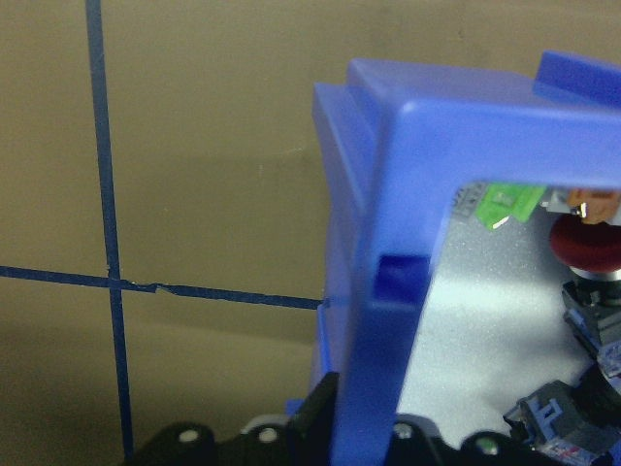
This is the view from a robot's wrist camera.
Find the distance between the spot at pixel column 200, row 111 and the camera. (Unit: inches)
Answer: Approximately 12.5in.
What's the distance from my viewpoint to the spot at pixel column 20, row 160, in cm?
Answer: Approximately 33.5cm.
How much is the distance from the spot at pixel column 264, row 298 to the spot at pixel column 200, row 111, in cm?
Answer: Approximately 15.6cm.
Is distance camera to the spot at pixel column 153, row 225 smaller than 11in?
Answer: No.
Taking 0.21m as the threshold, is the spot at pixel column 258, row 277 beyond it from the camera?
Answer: Yes.
